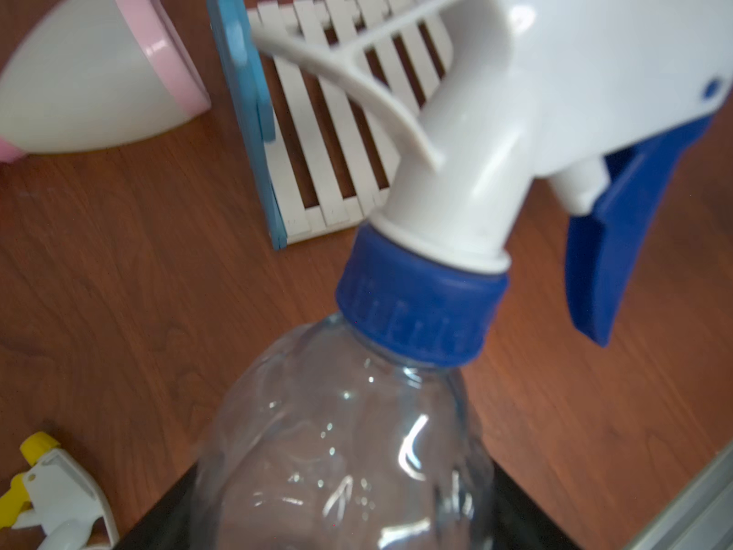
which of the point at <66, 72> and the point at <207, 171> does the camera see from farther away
point at <207, 171>
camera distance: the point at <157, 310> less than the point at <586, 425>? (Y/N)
Y.
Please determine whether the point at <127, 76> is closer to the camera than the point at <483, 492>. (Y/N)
N.
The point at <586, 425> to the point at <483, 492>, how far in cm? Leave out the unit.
25.7
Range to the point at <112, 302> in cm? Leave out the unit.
21.5
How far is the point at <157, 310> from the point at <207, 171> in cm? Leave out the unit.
11.3
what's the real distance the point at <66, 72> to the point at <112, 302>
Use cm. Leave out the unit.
14.1
